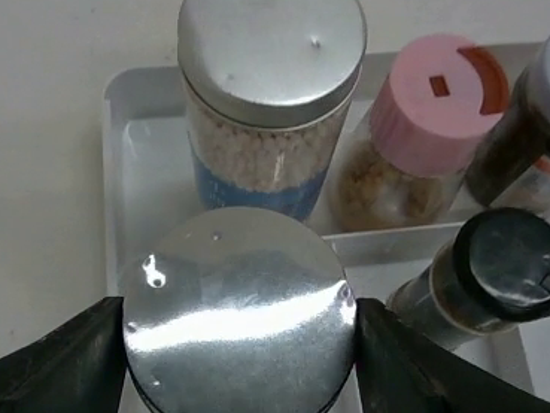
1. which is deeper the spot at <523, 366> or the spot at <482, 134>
the spot at <523, 366>
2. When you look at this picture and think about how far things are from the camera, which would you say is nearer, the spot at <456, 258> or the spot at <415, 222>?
the spot at <456, 258>
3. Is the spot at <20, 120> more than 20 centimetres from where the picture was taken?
yes
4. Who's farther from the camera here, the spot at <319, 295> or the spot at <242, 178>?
the spot at <242, 178>
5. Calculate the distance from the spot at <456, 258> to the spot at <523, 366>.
roughly 10.5 centimetres
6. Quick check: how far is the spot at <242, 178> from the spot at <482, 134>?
roughly 9.1 centimetres
